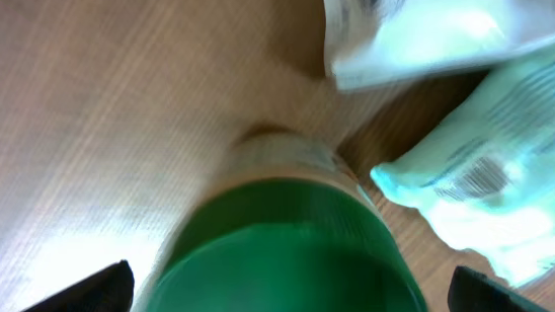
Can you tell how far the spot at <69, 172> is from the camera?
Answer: Approximately 153 millimeters.
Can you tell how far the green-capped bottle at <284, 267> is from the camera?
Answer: Approximately 66 millimeters.
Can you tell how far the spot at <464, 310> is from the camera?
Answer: Approximately 84 millimeters.
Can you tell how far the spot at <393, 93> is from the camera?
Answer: Approximately 139 millimeters.
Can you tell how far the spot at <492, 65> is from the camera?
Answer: Approximately 129 millimeters.
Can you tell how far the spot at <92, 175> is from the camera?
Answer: Approximately 153 millimeters.
